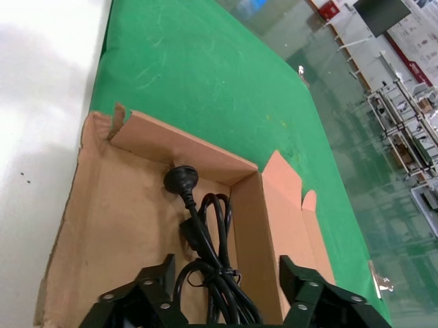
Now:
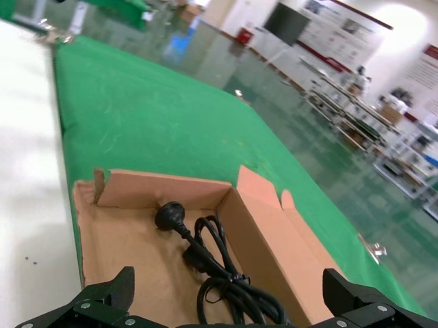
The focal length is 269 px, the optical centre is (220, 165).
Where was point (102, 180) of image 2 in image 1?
[122, 118]
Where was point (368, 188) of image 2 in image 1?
[395, 210]
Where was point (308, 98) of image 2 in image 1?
[370, 99]
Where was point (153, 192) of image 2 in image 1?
[172, 148]
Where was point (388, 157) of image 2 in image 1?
[430, 187]
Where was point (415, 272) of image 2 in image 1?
[407, 308]
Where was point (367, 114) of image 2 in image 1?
[427, 136]
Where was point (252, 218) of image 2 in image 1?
[266, 211]
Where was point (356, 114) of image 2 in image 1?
[416, 132]
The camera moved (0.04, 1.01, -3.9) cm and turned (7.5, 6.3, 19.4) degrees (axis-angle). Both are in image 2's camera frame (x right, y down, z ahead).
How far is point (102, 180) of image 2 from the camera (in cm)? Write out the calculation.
Same point in image 1: (122, 118)
Lens distortion: small
Corrected for the turn = (122, 118) rotated by (-7.5, -6.3, -19.4) degrees = (83, 193)
Disparity in x = 83 - 102 = -19 px
Pixels from centre = 83 - 220 = -137 px
Depth = (focal length * move right - pixels from centre * move ahead) / disparity = (269 * 0.04 - (-137) * (-3.9)) / (-19) = (10.76 - 534.3) / (-19) = -523.54 / (-19) = 27.6 cm
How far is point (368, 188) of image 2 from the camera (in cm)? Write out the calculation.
Same point in image 1: (395, 210)
Lens distortion: small
Corrected for the turn = (395, 210) rotated by (-7.5, -6.3, -19.4) degrees = (369, 189)
Disparity in x = 369 - 368 = 1 px, too small to triangulate
Depth ~ 350.5 cm
